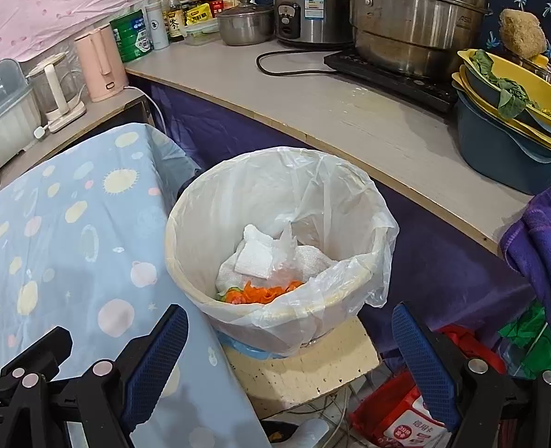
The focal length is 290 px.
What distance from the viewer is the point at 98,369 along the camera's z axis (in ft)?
0.217

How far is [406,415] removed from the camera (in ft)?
1.832

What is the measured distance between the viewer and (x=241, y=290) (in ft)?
1.342

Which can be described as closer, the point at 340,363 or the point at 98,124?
the point at 340,363

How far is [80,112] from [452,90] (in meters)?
0.968

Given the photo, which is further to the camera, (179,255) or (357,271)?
(179,255)

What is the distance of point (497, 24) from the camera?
457 mm

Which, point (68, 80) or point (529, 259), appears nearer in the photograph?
point (529, 259)

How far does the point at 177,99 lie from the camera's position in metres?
0.782

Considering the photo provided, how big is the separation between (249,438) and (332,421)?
741mm

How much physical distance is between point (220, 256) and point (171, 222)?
140 mm

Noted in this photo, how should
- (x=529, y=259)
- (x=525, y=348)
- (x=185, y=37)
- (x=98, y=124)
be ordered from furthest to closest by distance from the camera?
(x=185, y=37) > (x=98, y=124) > (x=525, y=348) > (x=529, y=259)

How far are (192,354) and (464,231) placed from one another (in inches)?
12.95

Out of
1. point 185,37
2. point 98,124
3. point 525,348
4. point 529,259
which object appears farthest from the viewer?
point 185,37

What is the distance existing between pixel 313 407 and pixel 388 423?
11.25 inches

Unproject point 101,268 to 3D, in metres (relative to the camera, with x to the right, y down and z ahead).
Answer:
(-0.224, 0.055, 0.318)

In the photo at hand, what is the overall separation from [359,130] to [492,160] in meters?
0.201

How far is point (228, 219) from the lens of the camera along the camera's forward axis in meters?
0.433

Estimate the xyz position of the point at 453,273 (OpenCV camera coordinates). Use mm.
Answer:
(330, 92, 458)

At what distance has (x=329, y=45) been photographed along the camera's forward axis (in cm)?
65.6

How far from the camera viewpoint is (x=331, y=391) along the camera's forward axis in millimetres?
420

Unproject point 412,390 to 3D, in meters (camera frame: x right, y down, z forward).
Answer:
(0.333, 0.410, 0.563)

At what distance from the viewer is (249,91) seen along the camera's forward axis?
51.1 cm
